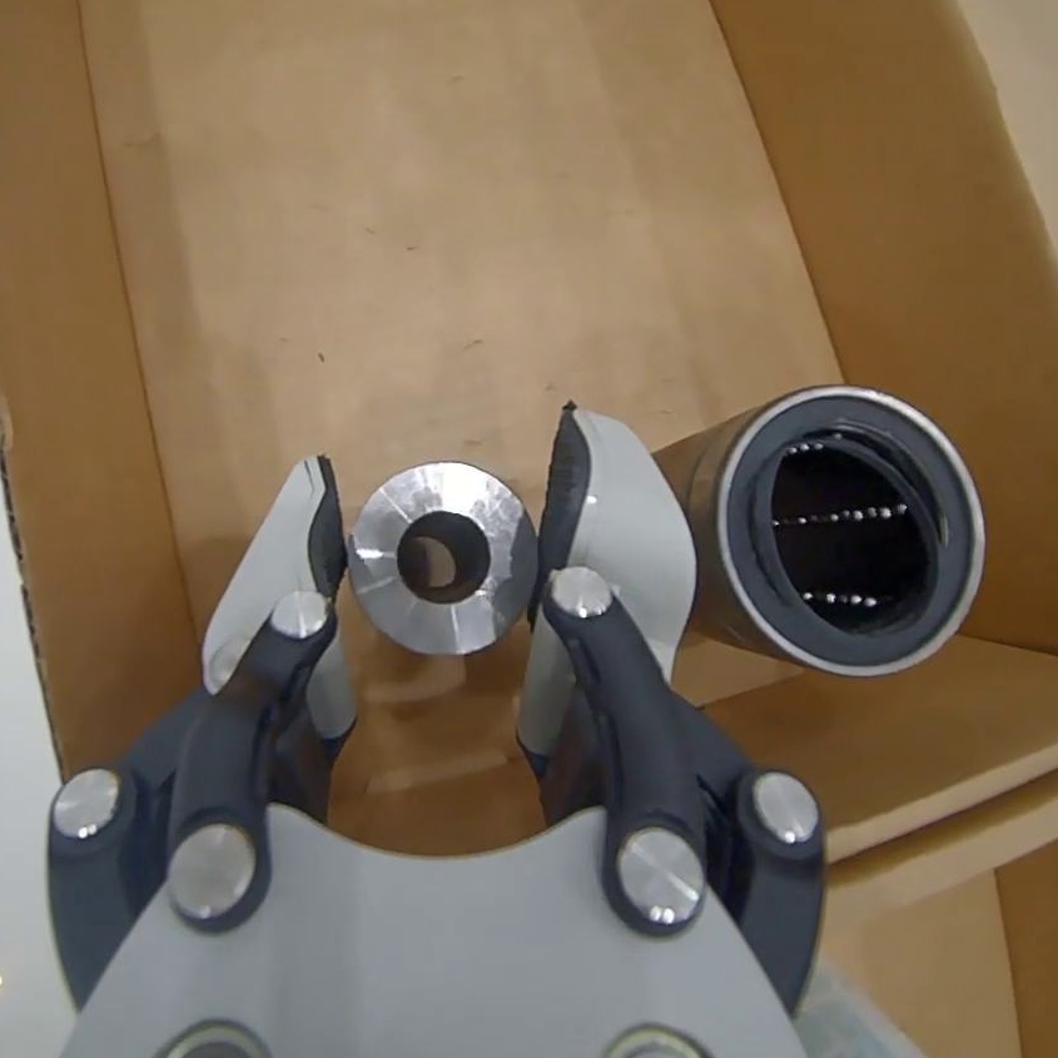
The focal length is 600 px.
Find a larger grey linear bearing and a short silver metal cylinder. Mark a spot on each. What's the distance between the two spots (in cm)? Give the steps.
Larger grey linear bearing: pixel (855, 539), depth ≈ 11.5 cm
Short silver metal cylinder: pixel (485, 601), depth ≈ 11.1 cm
Offset in the image plane ≈ 7.4 cm
Depth offset = 11.5 - 11.1 = 0.4 cm
Straight-line distance = √(offset in the image plane² + depth offset²) = √(7.4² + 0.4²) = 7.4 cm
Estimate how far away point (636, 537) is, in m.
0.098
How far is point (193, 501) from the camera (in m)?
0.164
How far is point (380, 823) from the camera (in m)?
0.148
